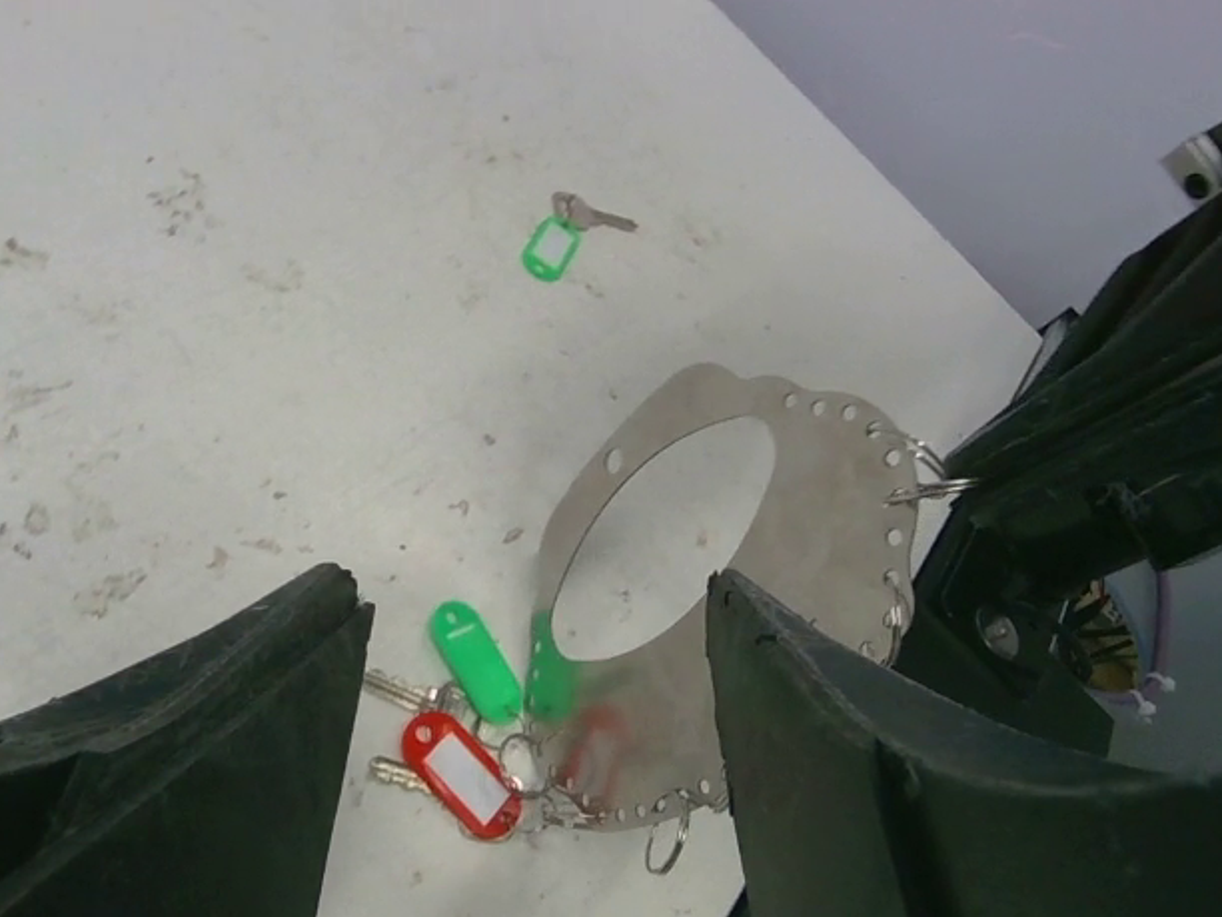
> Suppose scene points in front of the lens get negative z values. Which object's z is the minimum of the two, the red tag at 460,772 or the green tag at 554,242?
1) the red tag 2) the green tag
2
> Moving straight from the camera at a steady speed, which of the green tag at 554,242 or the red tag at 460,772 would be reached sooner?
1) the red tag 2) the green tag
1
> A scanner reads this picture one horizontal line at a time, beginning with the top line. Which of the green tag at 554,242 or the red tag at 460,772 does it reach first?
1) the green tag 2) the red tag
1
